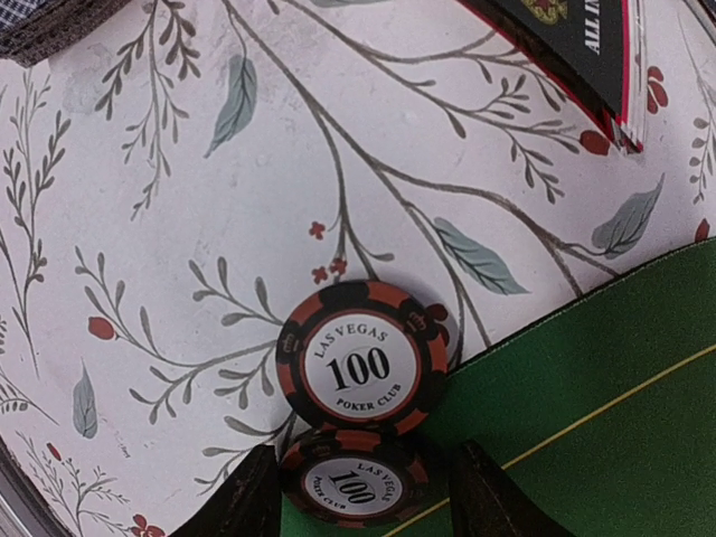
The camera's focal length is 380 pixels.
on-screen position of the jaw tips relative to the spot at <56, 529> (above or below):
above
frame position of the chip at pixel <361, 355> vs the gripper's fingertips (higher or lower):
higher
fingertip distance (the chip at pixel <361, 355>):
3.2 cm
